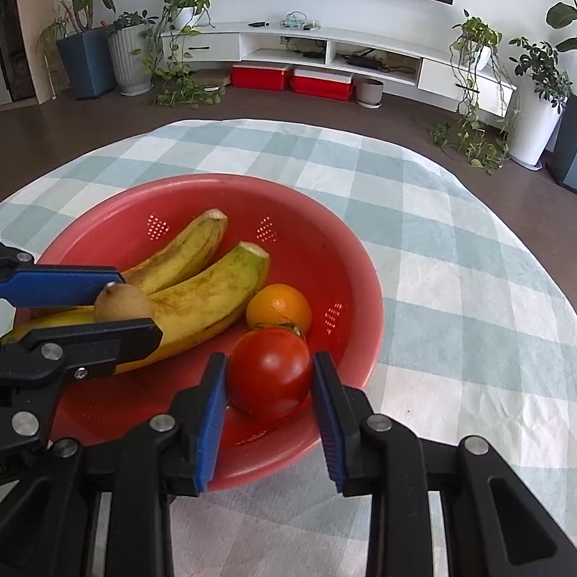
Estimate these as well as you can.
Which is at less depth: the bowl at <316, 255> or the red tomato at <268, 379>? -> the red tomato
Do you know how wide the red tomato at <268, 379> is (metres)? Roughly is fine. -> 0.03 metres
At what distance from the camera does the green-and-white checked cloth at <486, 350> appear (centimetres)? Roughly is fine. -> 19 centimetres
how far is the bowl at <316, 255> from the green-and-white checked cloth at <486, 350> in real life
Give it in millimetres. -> 142 millimetres
